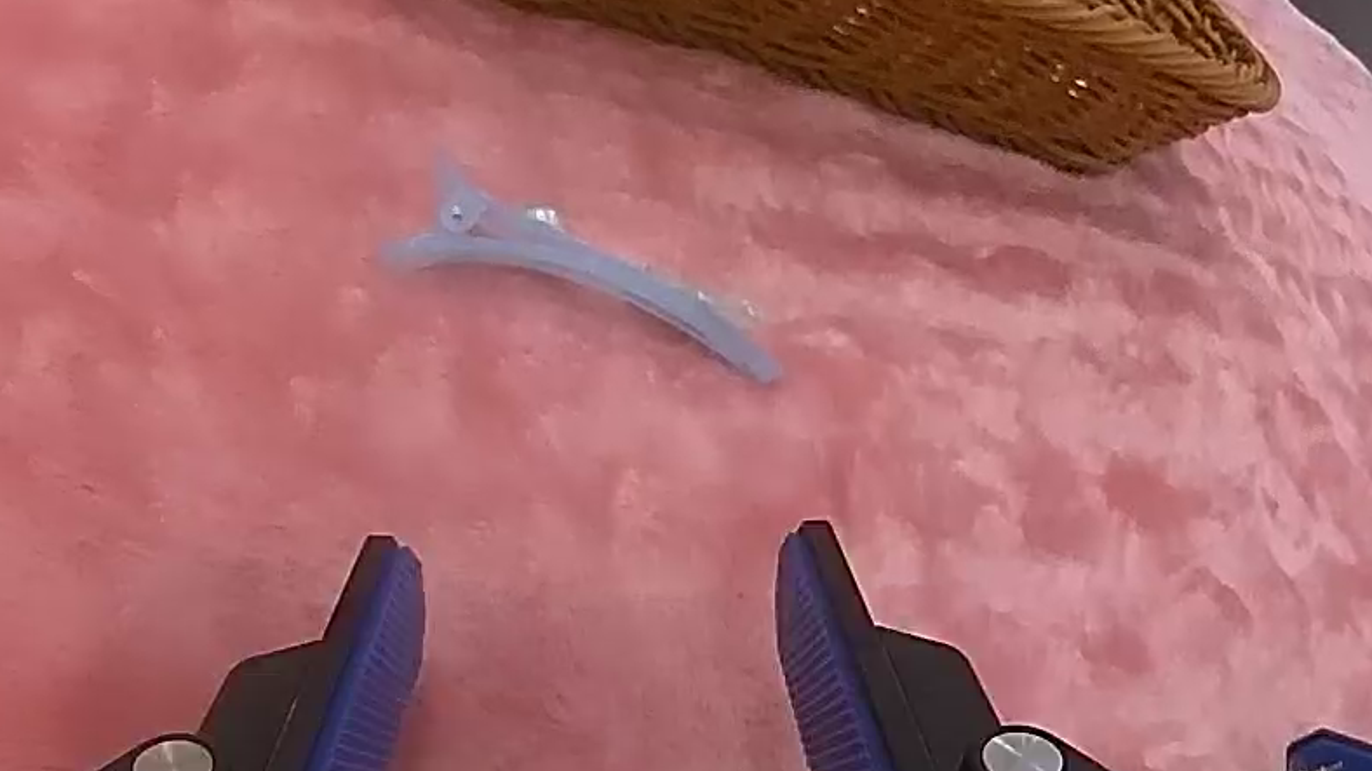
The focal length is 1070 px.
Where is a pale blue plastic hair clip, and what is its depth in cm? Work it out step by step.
Pixel: (571, 268)
Edge pixels: (432, 220), (747, 321)
Apparent size = √((747 - 432)² + (321 - 220)²) = 331 px
Physical size ≈ 6.4 cm
Depth = focal length · physical size / apparent size = 1070 · 6.4 / 331 = 20.7 cm
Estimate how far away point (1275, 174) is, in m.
0.418
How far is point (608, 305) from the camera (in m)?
0.197
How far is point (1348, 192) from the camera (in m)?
0.464
